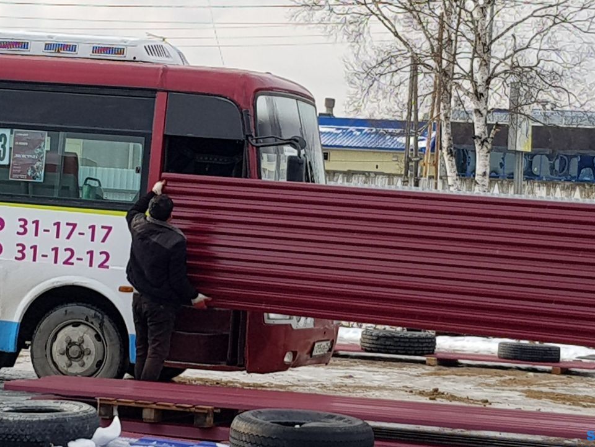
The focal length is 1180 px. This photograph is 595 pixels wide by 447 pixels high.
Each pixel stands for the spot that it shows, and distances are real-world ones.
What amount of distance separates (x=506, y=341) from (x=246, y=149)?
8081 mm

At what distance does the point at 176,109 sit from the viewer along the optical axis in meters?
10.9

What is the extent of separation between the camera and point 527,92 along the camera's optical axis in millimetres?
28680

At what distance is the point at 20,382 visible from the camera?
955cm

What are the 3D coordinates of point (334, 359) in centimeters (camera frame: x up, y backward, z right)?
(-181, -1566, 49)

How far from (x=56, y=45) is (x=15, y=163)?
4.34 ft

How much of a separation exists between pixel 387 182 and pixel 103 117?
3066 centimetres

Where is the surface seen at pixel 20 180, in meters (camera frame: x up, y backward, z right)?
(0.41, -11.20, -2.63)

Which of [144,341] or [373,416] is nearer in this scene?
[373,416]

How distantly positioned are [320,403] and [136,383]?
5.30ft

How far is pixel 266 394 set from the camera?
985 centimetres

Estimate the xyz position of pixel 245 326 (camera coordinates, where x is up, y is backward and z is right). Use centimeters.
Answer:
(-95, -1081, -47)

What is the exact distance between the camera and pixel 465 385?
13648mm

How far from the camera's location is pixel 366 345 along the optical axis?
16.1 metres

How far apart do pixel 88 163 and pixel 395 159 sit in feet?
195

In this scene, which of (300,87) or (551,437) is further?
(300,87)

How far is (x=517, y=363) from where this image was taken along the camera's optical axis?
1564cm

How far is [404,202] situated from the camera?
33.1 ft

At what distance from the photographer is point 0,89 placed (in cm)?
1139

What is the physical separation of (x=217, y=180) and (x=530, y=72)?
19146 millimetres

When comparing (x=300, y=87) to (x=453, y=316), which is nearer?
(x=453, y=316)
